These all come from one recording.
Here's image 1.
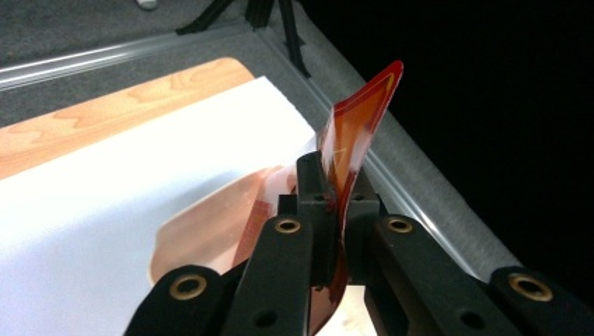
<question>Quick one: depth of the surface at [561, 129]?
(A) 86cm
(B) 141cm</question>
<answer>A</answer>
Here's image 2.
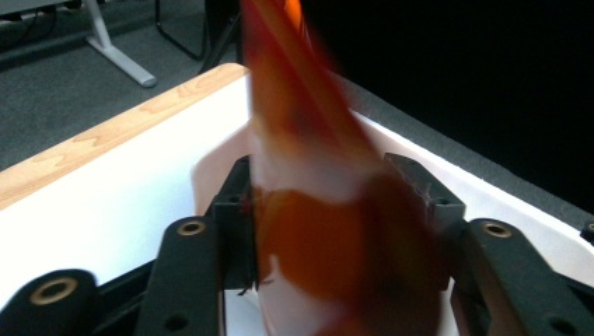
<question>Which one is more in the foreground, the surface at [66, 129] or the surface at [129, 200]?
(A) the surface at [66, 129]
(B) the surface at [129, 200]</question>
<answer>B</answer>
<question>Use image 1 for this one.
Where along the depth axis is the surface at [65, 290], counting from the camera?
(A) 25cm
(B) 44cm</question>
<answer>A</answer>
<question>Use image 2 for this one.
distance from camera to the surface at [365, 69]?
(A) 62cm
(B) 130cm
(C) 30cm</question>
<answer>B</answer>
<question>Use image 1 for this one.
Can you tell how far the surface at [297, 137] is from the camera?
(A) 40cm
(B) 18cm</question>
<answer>A</answer>
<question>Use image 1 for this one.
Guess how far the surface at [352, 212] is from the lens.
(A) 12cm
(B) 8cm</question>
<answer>B</answer>
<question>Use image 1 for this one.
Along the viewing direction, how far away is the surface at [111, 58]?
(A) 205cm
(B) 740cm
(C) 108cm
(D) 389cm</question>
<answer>C</answer>
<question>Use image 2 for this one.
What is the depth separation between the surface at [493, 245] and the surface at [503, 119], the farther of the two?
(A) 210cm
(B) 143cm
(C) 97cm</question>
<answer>C</answer>
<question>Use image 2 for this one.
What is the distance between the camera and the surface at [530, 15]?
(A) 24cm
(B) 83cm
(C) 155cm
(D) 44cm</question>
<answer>B</answer>
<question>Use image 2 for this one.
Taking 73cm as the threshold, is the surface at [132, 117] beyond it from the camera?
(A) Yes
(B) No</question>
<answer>B</answer>
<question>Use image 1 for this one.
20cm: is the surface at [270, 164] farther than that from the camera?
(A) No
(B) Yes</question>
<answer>B</answer>
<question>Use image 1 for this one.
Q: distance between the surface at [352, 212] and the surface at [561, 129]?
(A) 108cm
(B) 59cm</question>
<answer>A</answer>
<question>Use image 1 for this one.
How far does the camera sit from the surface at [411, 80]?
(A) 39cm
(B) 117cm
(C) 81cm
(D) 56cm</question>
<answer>B</answer>
